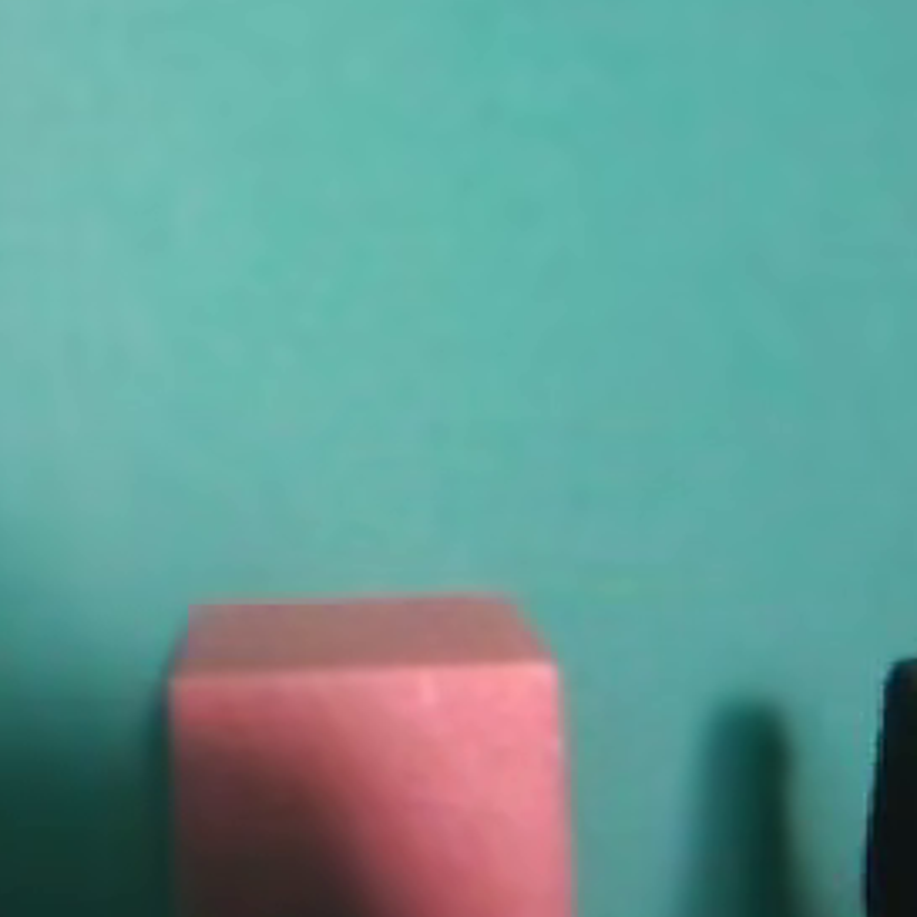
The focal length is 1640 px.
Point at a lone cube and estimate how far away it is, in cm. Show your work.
Pixel: (367, 875)
Edges: (176, 848), (569, 827)
Size in pixels = √((569 − 176)² + (848 − 827)²) = 394 px
Real size ≈ 3.0 cm
Distance from the camera = focal length × real size / size in pixels = 1640 × 3.0 / 394 = 12.5 cm
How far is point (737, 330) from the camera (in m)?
0.154
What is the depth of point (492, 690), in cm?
12.5
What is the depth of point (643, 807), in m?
0.153
